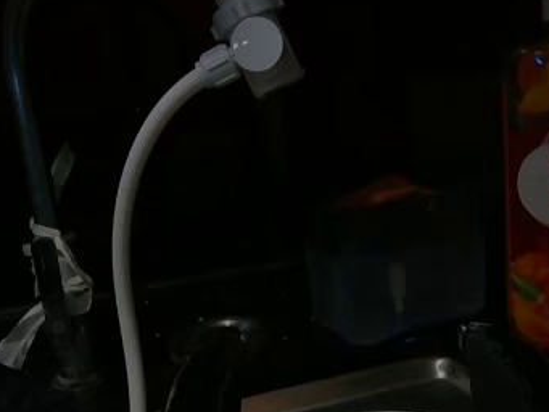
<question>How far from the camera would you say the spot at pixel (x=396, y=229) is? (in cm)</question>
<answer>49.8 centimeters</answer>
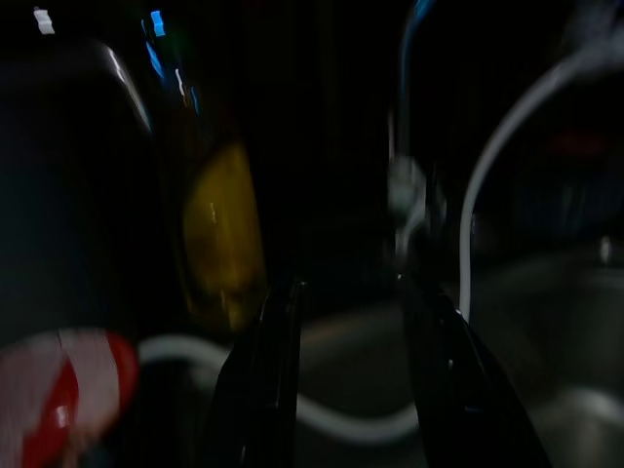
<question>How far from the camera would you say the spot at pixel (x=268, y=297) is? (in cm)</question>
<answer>9.5 centimeters</answer>
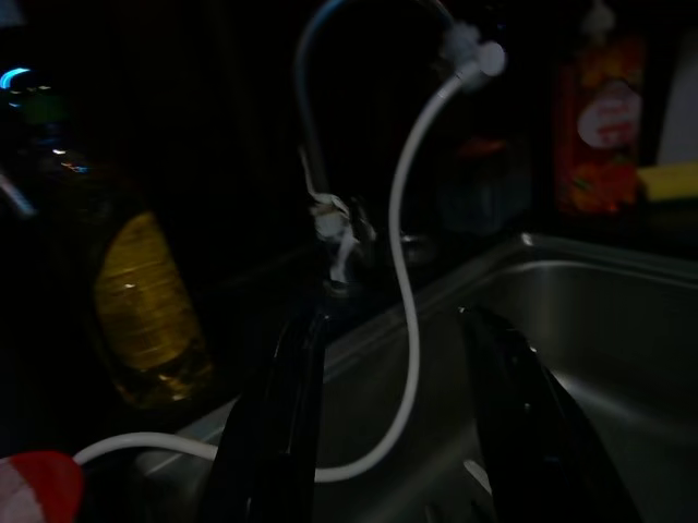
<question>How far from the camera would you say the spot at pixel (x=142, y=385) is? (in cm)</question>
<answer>39.7 centimeters</answer>
